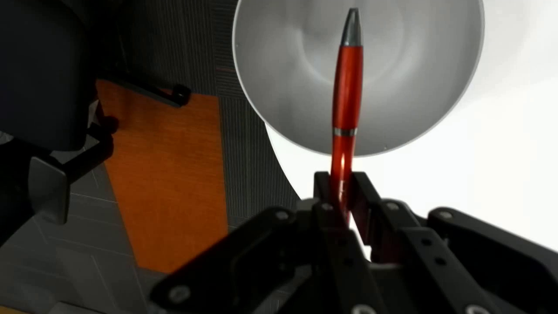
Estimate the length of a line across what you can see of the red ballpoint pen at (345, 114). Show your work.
Real size ≈ 1.3 cm
Opposite edges: (332, 114), (359, 116)
Size in pixels = √((359 - 332)² + (116 - 114)²) = 27 px
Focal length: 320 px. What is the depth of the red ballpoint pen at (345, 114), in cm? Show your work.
Distance = focal length × real size / size in pixels = 320 × 1.3 / 27 = 15.4 cm
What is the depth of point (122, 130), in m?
1.34
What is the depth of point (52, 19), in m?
0.67
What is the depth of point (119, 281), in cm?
205.4
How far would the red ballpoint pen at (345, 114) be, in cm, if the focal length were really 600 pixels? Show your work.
Distance = focal length × real size / size in pixels = 600 × 1.3 / 27 = 28.9 cm
